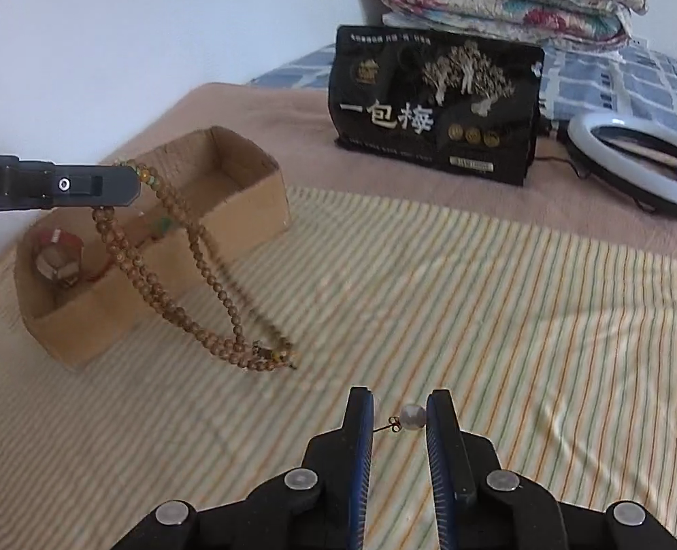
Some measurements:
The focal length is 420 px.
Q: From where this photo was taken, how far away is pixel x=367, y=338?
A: Relative to the camera, pixel x=367, y=338 sits at a depth of 0.287 m.
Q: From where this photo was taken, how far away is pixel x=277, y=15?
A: Relative to the camera, pixel x=277, y=15 sits at a depth of 0.818 m.
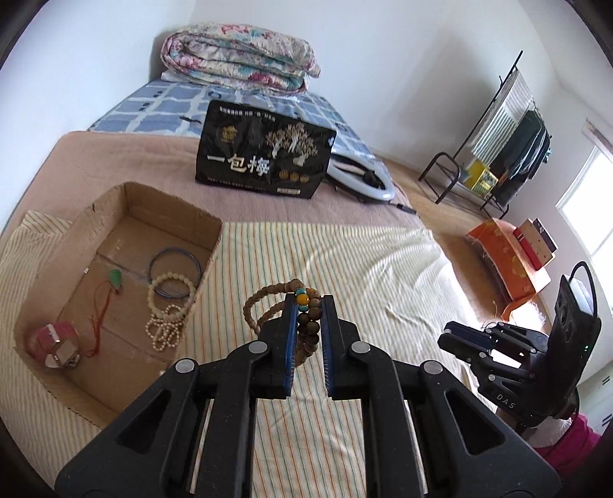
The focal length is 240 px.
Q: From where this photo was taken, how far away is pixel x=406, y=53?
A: Relative to the camera, pixel x=406, y=53 sits at a depth of 1.214 m.
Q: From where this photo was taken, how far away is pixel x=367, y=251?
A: Relative to the camera, pixel x=367, y=251 sits at a depth of 0.426 m.
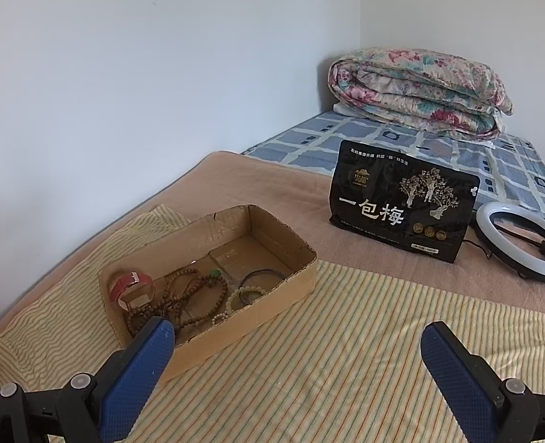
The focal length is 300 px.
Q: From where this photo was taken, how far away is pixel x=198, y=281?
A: Relative to the camera, pixel x=198, y=281 sits at a depth of 0.399 m.
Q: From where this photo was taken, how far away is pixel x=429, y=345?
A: Relative to the camera, pixel x=429, y=345 sits at a depth of 0.086 m.
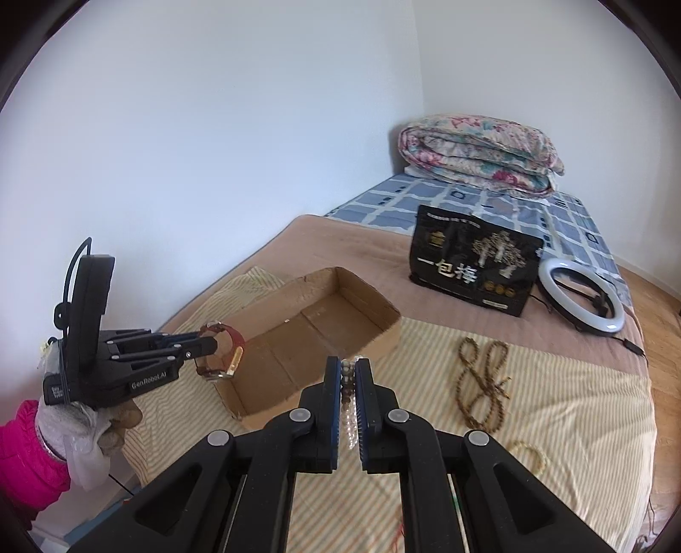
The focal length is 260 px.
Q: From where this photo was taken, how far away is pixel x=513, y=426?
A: Relative to the camera, pixel x=513, y=426 sits at a depth of 0.253 m.
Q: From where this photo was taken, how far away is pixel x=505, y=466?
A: Relative to the camera, pixel x=505, y=466 sits at a depth of 0.045 m.
